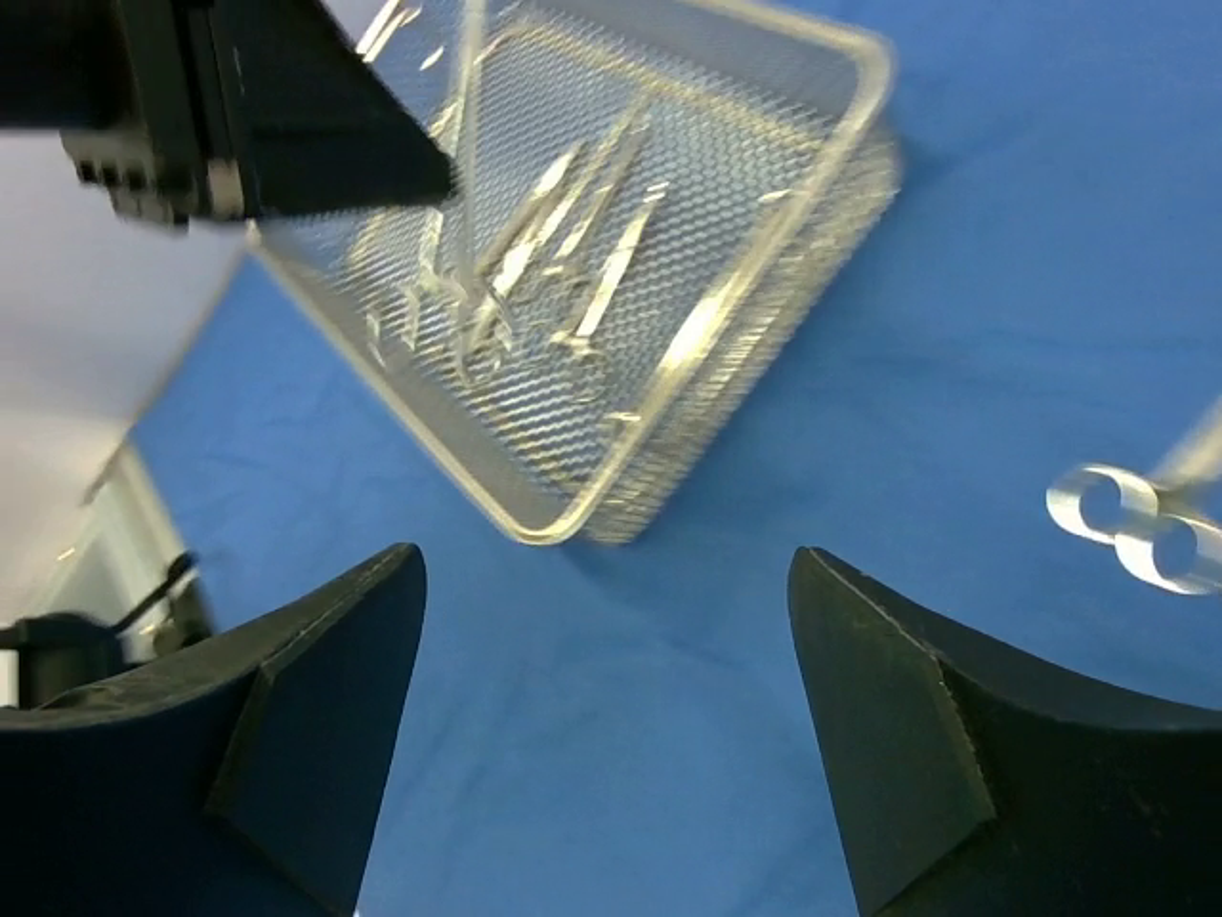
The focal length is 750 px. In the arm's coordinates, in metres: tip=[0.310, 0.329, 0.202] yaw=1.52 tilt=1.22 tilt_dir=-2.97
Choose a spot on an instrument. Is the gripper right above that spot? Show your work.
Instrument: pixel (1156, 501)
Going straight down, the gripper lands at: (841, 616)
Gap right in the image ≈ 0.113 m
Gap up in the image ≈ 0.034 m
Image right, in the arm's axes = (cos(yaw), sin(yaw)) = (cos(1.52), sin(1.52)) = (0.051, 0.999)
Image up, in the arm's axes = (-sin(yaw), cos(yaw)) = (-0.999, 0.051)
Move = gap right · image right + gap up · image up = 0.113 · (0.051, 0.999) + 0.034 · (-0.999, 0.051) = (-0.028, 0.115) m
Target = tip + move = (0.310, 0.329) + (-0.028, 0.115) = (0.282, 0.444) m
Length of the move = √((-0.028)² + 0.115²) = 0.118 m
Lined up (within 0.02 m)? 0.118 ≥ 0.02, so no
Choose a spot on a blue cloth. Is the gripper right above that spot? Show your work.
Blue cloth: pixel (608, 755)
Going straight down, the gripper lands at: (841, 616)
Gap right in the image ≈ -0.112 m
Gap up in the image ≈ -0.059 m
Image right, in the arm's axes = (cos(yaw), sin(yaw)) = (cos(1.52), sin(1.52)) = (0.051, 0.999)
Image up, in the arm's axes = (-sin(yaw), cos(yaw)) = (-0.999, 0.051)
Move = gap right · image right + gap up · image up = -0.112 · (0.051, 0.999) + (-0.059) · (-0.999, 0.051) = (0.053, -0.115) m
Target = tip + move = (0.310, 0.329) + (0.053, -0.115) = (0.363, 0.214) m
Length of the move = √(0.053² + (-0.115)²) = 0.127 m
Lined up (within 0.02 m)? 0.127 ≥ 0.02, so no
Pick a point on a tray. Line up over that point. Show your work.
Tray: pixel (770, 148)
Going straight down, the gripper lands at: (841, 616)
Gap right in the image ≈ -0.013 m
Gap up in the image ≈ 0.231 m
Image right, in the arm's axes = (cos(yaw), sin(yaw)) = (cos(1.52), sin(1.52)) = (0.051, 0.999)
Image up, in the arm's axes = (-sin(yaw), cos(yaw)) = (-0.999, 0.051)
Move = gap right · image right + gap up · image up = -0.013 · (0.051, 0.999) + 0.231 · (-0.999, 0.051) = (-0.231, -0.001) m
Target = tip + move = (0.310, 0.329) + (-0.231, -0.001) = (0.079, 0.328) m
Length of the move = √((-0.231)² + (-0.001)²) = 0.231 m
Already lined up (within 0.02 m)? 0.231 ≥ 0.02, so no
